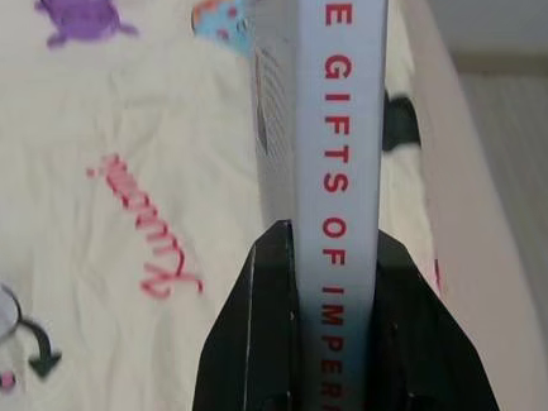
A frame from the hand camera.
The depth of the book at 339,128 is 67 mm.
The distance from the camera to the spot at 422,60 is 603 mm.
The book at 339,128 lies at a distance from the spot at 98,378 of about 340 mm.
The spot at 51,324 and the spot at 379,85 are 356 mm apart.
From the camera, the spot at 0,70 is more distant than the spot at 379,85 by 421 mm.
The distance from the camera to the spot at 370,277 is 74 mm.
